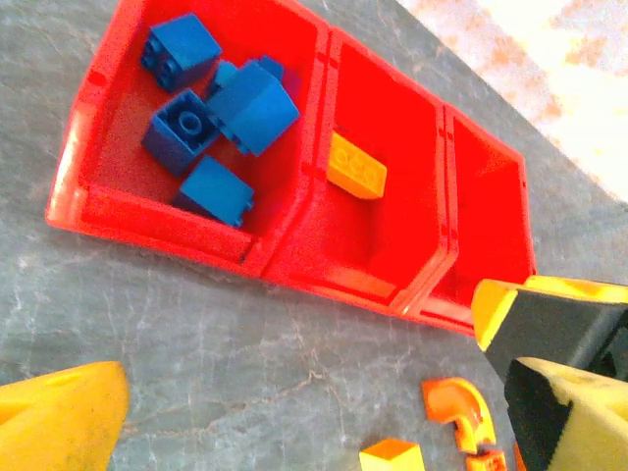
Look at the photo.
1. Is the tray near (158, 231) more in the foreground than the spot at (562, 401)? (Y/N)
N
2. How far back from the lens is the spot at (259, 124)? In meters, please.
0.227 m
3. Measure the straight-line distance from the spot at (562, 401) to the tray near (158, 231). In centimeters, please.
19.5 cm
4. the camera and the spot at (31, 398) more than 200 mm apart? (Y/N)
N
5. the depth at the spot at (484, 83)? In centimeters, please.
55.9 cm
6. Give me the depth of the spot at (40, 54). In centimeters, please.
23.6 cm
